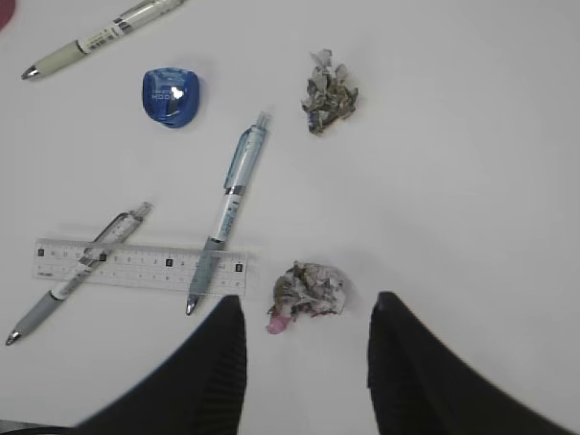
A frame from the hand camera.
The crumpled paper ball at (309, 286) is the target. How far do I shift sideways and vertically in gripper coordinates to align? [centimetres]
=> Move 0.6 cm right and 9.8 cm down.
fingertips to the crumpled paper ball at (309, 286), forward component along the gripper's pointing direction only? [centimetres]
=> Estimated 15.5 cm.
